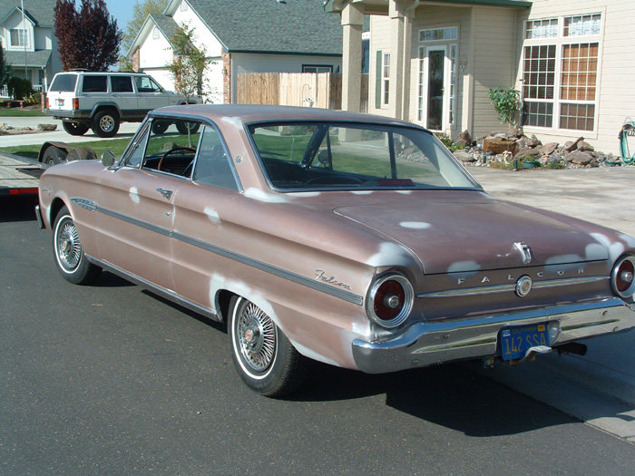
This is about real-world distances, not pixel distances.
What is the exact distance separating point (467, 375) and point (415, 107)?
1582 cm

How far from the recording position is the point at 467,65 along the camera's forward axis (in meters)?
17.5

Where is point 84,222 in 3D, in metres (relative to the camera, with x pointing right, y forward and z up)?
(-1.97, 6.17, 0.13)

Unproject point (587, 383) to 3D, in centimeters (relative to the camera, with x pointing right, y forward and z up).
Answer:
(176, 475, -94)

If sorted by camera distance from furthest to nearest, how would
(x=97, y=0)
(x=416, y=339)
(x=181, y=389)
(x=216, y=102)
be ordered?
1. (x=97, y=0)
2. (x=216, y=102)
3. (x=181, y=389)
4. (x=416, y=339)

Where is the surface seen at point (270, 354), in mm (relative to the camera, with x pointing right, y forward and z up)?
(-272, 4246, -681)

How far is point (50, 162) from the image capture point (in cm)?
1114

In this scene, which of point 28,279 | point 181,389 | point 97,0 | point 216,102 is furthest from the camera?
point 97,0

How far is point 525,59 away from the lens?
57.6ft

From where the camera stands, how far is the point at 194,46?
108ft

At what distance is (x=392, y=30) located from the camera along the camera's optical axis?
16.1 metres

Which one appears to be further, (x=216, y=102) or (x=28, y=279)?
(x=216, y=102)

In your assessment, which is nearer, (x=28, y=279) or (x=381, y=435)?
(x=381, y=435)

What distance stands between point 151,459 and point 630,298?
2.90m

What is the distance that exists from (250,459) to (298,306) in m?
0.81

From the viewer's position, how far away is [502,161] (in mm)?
15641

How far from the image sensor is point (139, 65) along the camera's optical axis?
39.7 metres

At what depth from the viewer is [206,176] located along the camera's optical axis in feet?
16.1

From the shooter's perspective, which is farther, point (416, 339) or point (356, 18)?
point (356, 18)

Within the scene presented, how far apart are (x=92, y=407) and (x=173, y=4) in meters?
35.4

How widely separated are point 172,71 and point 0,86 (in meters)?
21.8

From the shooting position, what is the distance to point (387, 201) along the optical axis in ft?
14.8

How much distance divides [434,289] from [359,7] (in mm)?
14858
